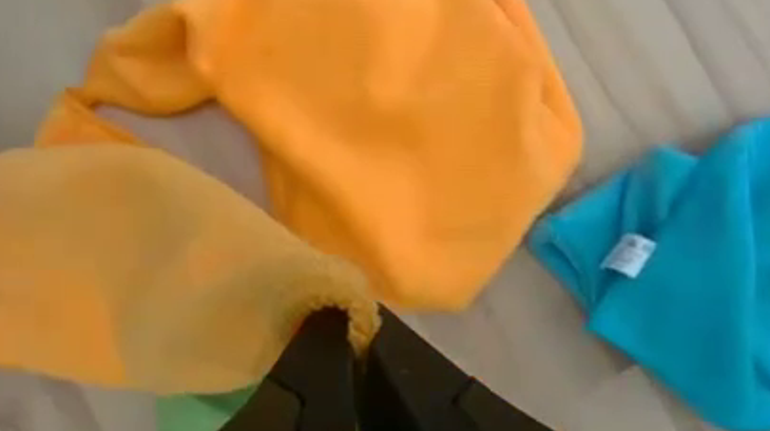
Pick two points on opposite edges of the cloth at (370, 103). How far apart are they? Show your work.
True span ≈ 22.1 cm
Opposite edges: (161, 5), (557, 191)
Apparent span = √((557 - 161)² + (191 - 5)²) = 438 px
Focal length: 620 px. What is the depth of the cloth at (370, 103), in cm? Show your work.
Depth = focal length × true span / apparent span = 620 × 22.1 / 438 = 31.3 cm
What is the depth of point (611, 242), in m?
0.332
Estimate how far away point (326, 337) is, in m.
0.089
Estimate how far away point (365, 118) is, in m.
0.313
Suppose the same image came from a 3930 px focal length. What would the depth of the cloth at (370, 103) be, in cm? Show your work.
Depth = focal length × true span / apparent span = 3930 × 22.1 / 438 = 198.3 cm
